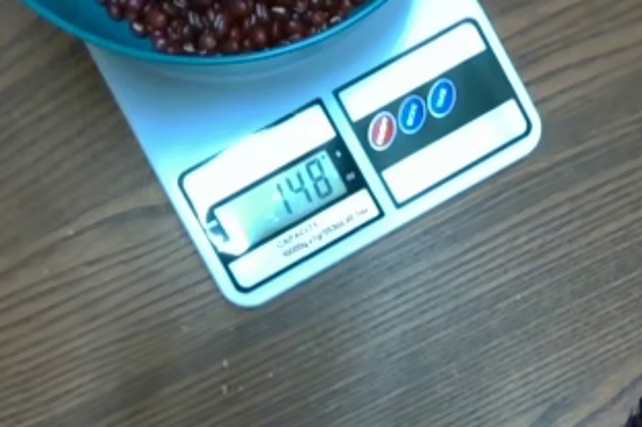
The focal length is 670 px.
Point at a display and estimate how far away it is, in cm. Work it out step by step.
Position in the image: (302, 186)
Edge pixels: (225, 231), (337, 170)
Span in pixels = sqrt((337 - 225)**2 + (231 - 170)**2) = 128 px
True span ~ 5.2 cm
Depth = focal length * true span / span in pixels = 670 * 5.2 / 128 = 27.2 cm
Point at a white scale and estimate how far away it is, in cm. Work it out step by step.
Position in the image: (316, 143)
Edge pixels: (161, 184), (483, 11)
Span in pixels = sqrt((483 - 161)**2 + (184 - 11)**2) = 366 px
True span ~ 15.2 cm
Depth = focal length * true span / span in pixels = 670 * 15.2 / 366 = 27.8 cm
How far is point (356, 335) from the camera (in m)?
0.29
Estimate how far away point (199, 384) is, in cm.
28.4
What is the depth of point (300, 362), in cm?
28.6
